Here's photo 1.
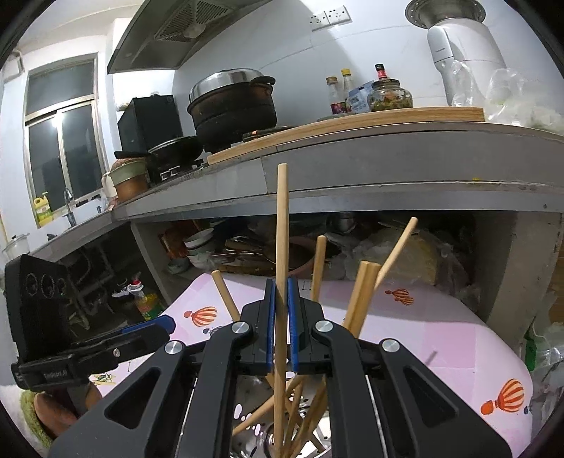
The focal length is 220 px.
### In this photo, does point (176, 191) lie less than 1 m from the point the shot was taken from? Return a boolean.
True

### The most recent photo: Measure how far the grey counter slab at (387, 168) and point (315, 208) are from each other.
Around 0.147 m.

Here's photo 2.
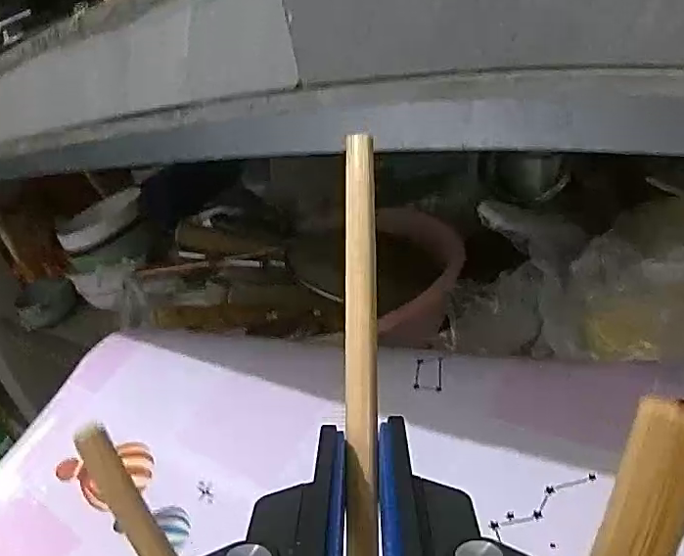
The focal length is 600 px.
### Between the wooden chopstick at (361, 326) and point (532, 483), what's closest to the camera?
The wooden chopstick at (361, 326).

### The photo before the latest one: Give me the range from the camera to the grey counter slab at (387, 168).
Around 0.213 m.

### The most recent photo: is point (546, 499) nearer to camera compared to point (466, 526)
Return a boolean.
False

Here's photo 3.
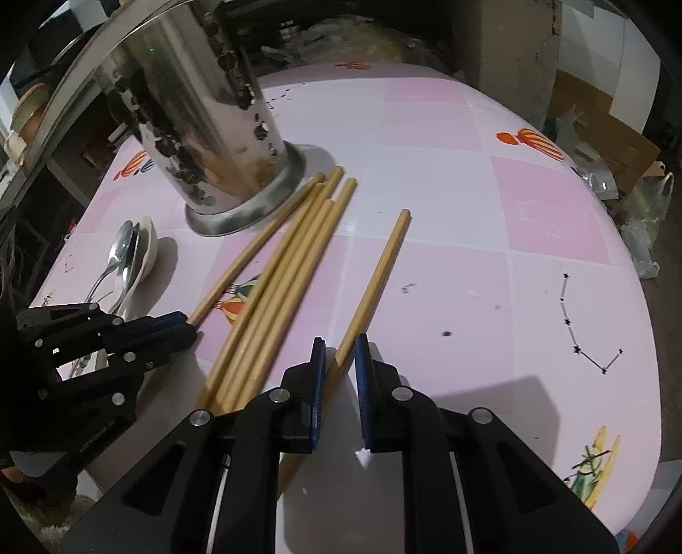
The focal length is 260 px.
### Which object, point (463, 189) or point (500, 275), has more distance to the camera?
Point (463, 189).

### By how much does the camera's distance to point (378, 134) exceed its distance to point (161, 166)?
Around 0.071 m.

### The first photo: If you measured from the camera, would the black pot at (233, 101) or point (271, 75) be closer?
The black pot at (233, 101).

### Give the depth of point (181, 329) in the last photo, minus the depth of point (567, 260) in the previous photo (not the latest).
-0.367 m.

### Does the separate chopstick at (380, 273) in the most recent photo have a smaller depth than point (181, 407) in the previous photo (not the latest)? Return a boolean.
True

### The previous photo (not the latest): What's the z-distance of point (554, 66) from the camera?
Around 0.188 m.

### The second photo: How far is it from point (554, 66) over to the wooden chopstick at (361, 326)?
Around 0.126 m.

